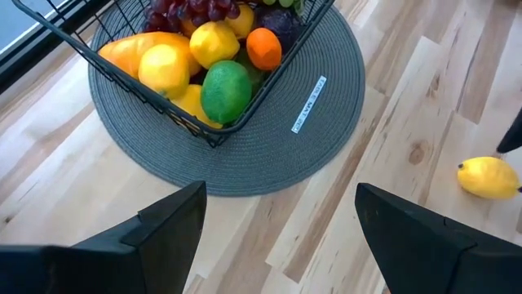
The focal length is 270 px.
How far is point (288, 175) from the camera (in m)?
0.319
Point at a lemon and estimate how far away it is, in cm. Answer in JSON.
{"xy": [164, 74], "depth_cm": 24.6}
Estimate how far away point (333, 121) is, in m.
0.350
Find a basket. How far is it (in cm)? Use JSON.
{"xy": [73, 16], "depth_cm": 33.2}
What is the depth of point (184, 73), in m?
0.261
